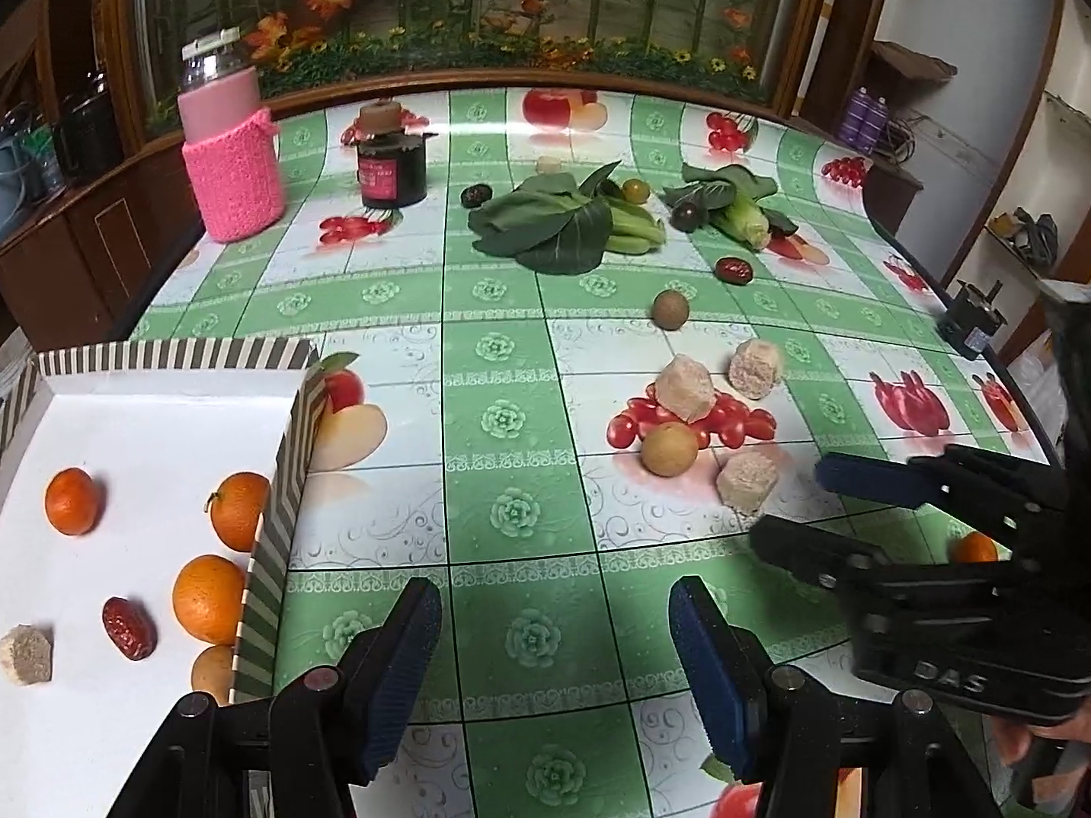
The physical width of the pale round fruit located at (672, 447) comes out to 2.6 cm.
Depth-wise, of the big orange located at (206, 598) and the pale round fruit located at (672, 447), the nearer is the big orange.
